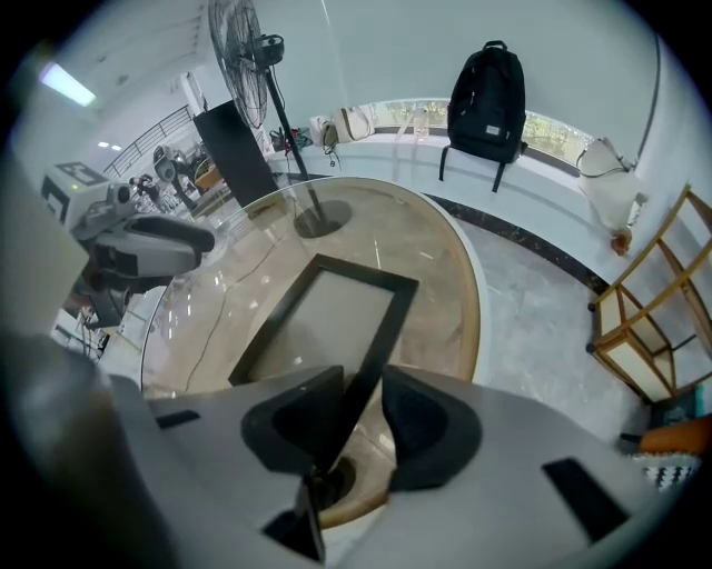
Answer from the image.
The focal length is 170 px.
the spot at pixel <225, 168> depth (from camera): 100.7 centimetres
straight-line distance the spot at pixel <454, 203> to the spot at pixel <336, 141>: 96.0 centimetres
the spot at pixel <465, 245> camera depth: 15.6 centimetres
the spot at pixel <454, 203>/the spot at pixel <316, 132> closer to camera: the spot at pixel <454, 203>
